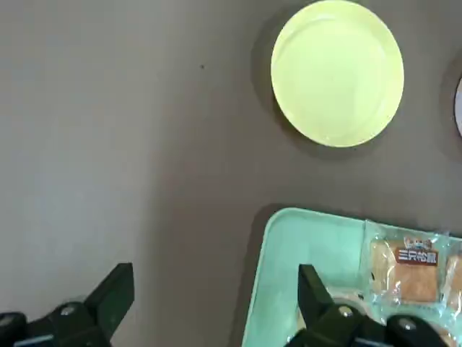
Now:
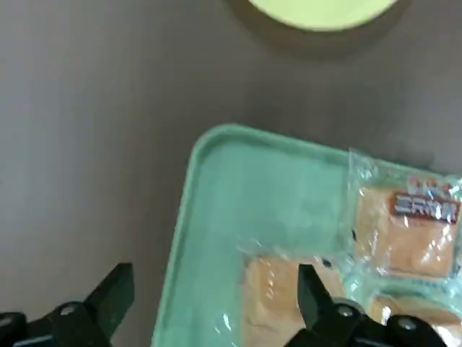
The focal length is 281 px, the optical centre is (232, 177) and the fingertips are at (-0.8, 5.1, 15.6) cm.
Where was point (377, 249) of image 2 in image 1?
[389, 285]
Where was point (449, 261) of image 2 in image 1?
[436, 291]
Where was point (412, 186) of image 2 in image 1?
[407, 243]
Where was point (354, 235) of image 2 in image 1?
[373, 276]
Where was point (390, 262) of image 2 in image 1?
[399, 294]
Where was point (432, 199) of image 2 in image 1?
[420, 251]
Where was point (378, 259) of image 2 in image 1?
[391, 292]
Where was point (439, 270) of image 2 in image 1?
[431, 297]
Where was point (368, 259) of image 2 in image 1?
[384, 292]
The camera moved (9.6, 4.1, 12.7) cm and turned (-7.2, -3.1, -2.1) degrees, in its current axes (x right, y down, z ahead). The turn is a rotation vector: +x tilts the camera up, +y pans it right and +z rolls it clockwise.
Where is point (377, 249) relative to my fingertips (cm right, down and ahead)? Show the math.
In image 1: (389, 285)
Lens distortion: small, but the shift is too small to rely on once the turn is undone
Depth ~ 22.7 cm
Right of the camera = (x - centre x) * depth / focal length = (377 - 232) * 22.7 / 281 = 11.7 cm
Down from the camera = (y - centre y) * depth / focal length = (249 - 177) * 22.7 / 281 = 5.8 cm
From the fingertips = (right, down, depth) - fingertips = (11.7, 5.8, 22.7) - (-0.8, 5.1, 15.6) = (12.5, 0.7, 7.1) cm
Between the fingers? no
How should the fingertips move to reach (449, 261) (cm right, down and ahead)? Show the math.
In image 1: (436, 291)
Lens distortion: small
With the camera's turn undone = (436, 291) rotated by (7.2, 3.1, 2.1) degrees = (447, 263)
Disparity in x = 447 - 449 = -2 px, too small to triangulate
Depth ~ 23.3 cm
Right of the camera ~ 18.2 cm
Down from the camera ~ 7.0 cm
From the fingertips = (right, down, depth) - fingertips = (18.2, 7.0, 23.3) - (-0.8, 5.1, 15.6) = (19.0, 1.9, 7.7) cm
Between the fingers? no
